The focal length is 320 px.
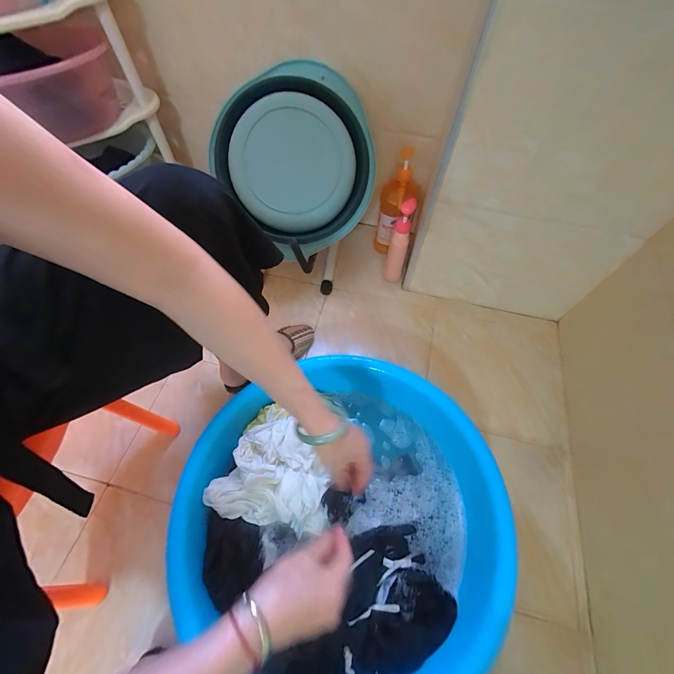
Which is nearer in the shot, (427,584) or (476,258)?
(427,584)

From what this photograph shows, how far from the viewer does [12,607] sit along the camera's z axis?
339 millimetres

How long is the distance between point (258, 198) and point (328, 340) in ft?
1.21

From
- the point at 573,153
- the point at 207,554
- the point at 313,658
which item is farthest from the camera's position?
the point at 573,153

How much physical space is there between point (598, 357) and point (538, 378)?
16.7cm

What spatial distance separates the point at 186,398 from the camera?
73.2 centimetres

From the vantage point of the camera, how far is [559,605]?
0.54m

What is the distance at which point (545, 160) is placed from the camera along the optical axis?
532 millimetres

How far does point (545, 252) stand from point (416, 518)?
0.61 meters

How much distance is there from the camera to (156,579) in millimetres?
546

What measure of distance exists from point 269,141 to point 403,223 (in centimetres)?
34.9

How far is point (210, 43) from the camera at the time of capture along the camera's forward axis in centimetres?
73.9

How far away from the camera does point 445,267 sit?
796mm

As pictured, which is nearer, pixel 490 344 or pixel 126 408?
pixel 126 408

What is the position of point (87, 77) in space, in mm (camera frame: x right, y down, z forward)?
(-544, -565, 690)

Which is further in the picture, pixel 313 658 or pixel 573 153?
pixel 573 153

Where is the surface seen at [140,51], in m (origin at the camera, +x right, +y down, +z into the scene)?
(-0.469, -0.682, 0.757)

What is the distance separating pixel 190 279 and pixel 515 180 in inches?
23.33

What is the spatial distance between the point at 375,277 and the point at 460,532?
63.6 cm

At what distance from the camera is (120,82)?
0.77 meters

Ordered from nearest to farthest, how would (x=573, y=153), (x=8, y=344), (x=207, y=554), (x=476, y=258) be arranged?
1. (x=8, y=344)
2. (x=207, y=554)
3. (x=573, y=153)
4. (x=476, y=258)

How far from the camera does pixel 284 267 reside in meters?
0.89

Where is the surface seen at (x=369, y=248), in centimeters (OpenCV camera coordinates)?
(9.7, -26.9, 95.9)
